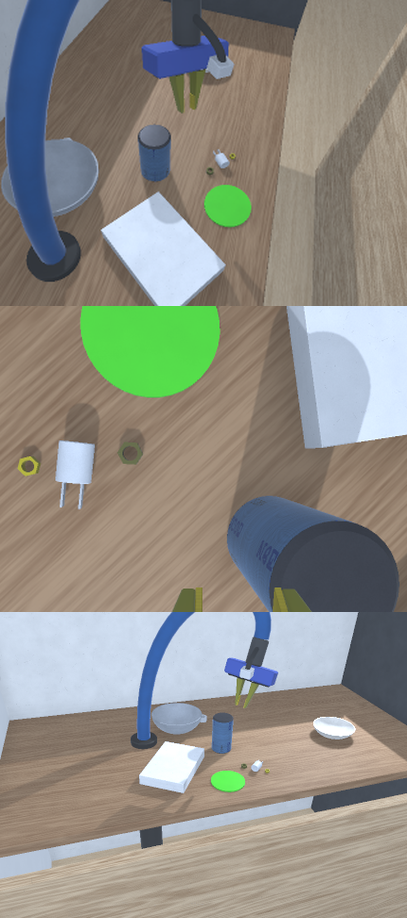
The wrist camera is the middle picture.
- front-most of the box at (381, 352), the can at (316, 565): The can
- distance camera to the charger at (75, 466): 25.8 cm
- the coaster at (150, 329) distance from viewpoint: 28.3 cm
- depth of the nut at (123, 449): 27.6 cm
